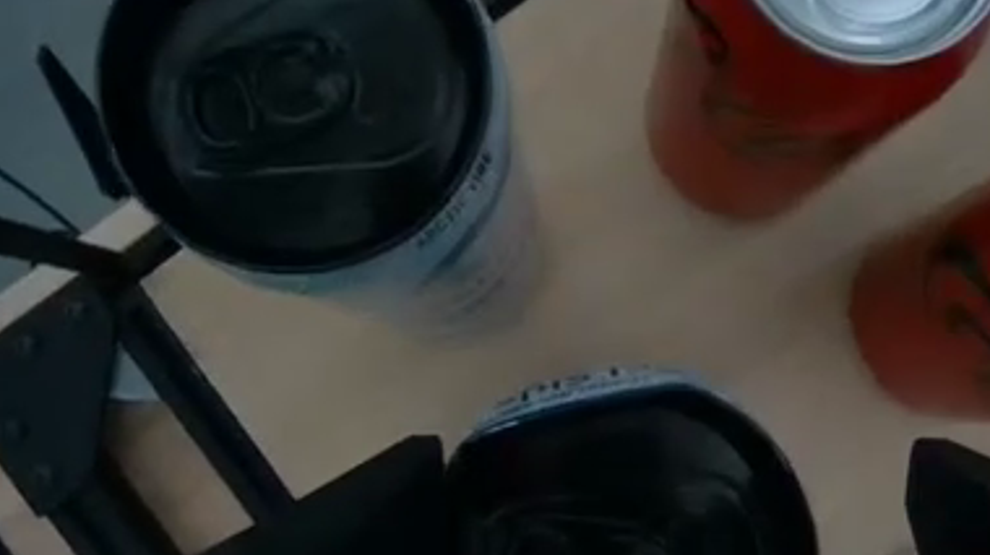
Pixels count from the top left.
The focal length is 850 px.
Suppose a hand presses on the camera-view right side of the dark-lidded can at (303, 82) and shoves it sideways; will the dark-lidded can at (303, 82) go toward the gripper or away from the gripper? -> away from the gripper
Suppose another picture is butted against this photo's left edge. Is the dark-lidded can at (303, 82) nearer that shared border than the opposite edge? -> yes
